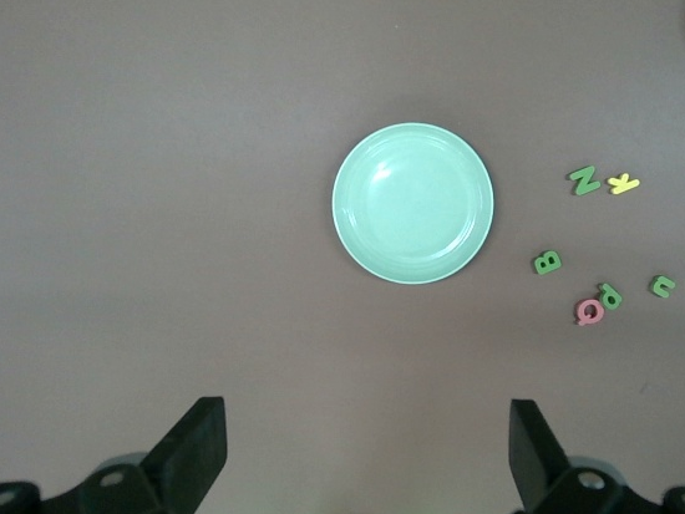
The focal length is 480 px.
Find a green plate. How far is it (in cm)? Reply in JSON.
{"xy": [414, 189], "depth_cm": 61.6}
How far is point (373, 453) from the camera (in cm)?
67.8
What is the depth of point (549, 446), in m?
0.120
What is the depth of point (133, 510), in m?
0.091
